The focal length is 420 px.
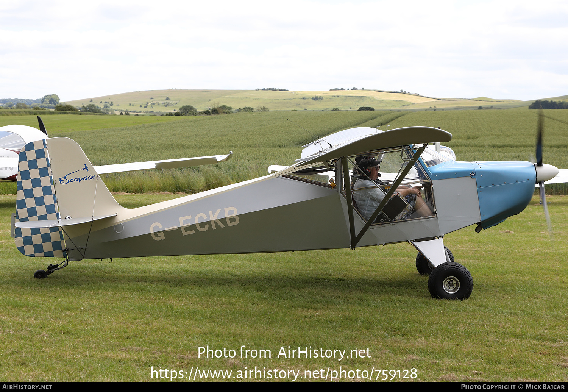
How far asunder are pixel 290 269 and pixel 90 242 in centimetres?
337

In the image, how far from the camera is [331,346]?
4.46 metres

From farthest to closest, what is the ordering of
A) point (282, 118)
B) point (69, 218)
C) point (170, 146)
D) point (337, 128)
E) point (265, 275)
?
1. point (282, 118)
2. point (337, 128)
3. point (170, 146)
4. point (265, 275)
5. point (69, 218)

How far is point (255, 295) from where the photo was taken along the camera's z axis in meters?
6.09

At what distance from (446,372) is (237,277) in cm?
393

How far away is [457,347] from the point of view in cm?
439

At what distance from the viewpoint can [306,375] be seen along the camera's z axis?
12.8 ft

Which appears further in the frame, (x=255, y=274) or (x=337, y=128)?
(x=337, y=128)

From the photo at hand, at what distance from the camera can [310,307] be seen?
567cm

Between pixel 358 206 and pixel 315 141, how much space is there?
1.57 metres

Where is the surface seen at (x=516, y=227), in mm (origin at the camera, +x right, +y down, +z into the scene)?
(6011, 812, 10828)

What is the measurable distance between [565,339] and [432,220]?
2.08m

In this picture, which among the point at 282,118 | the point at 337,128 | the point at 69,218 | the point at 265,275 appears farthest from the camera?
the point at 282,118

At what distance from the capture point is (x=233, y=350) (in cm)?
438

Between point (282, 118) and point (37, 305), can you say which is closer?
point (37, 305)

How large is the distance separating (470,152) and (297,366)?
90.5 feet

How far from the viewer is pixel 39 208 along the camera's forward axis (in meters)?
6.05

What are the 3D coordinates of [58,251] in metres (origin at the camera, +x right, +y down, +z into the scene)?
(-3.33, 0.82, 6.19)

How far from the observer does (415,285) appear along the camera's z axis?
6617mm

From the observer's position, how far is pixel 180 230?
602 centimetres

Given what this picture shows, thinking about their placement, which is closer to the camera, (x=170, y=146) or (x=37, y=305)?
(x=37, y=305)

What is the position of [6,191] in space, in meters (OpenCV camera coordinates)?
(-10.82, -0.18, 16.34)

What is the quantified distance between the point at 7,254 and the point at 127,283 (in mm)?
3208
